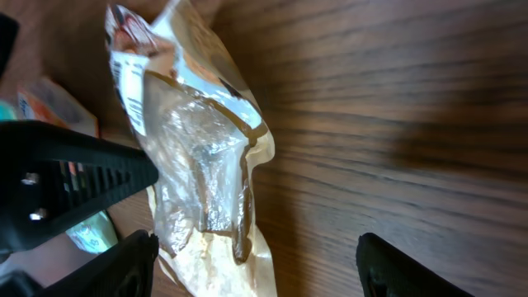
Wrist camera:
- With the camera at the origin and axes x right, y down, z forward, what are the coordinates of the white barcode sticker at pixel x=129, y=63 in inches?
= (-2.7, -1.7, 5.4)
